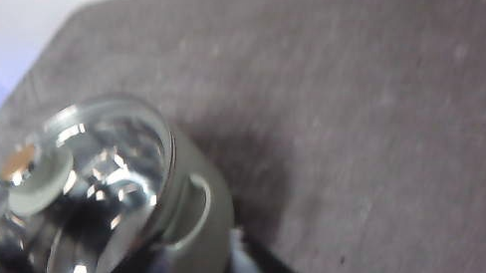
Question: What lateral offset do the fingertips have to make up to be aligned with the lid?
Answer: 0.150 m to the left to line up with the lid.

